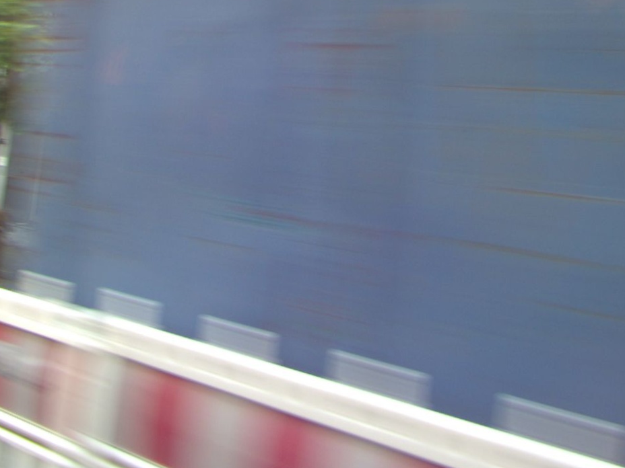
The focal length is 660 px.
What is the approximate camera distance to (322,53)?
1714mm

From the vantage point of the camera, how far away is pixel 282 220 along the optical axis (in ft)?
5.86

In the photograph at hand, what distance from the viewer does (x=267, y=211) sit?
1821 millimetres

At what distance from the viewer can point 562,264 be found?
59.4 inches
